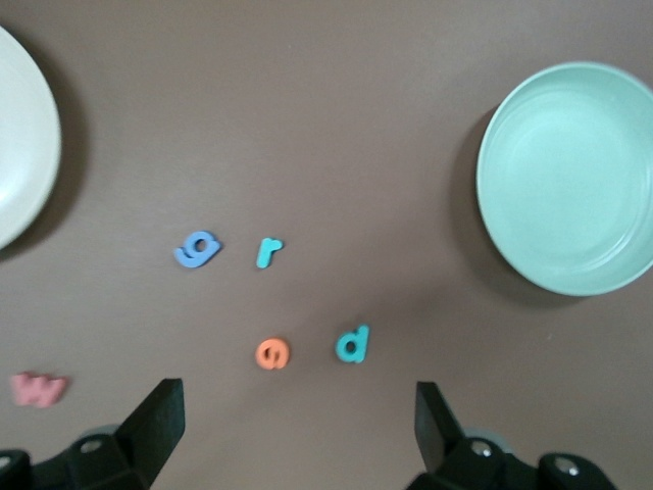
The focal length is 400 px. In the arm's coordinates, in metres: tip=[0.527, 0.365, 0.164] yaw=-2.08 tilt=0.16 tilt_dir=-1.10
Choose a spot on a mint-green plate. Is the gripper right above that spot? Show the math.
Mint-green plate: pixel (565, 168)
Spot straight below the gripper: (295, 320)
Error right in the image ~ 0.246 m
Error up in the image ~ 0.133 m
Image right, in the arm's axes = (cos(yaw), sin(yaw)) = (cos(-2.08), sin(-2.08)) = (-0.487, -0.873)
Image up, in the arm's axes = (-sin(yaw), cos(yaw)) = (0.873, -0.487)
Move = error right * image right + error up * image up = 0.246 * (-0.487, -0.873) + 0.133 * (0.873, -0.487) = (-0.004, -0.280) m
Goal = tip + move = (0.527, 0.365) + (-0.004, -0.280) = (0.523, 0.085) m
Distance to move = sqrt((-0.004)**2 + (-0.280)**2) = 0.280 m
Lined up (within 0.02 m)? 0.280 >= 0.02, so no
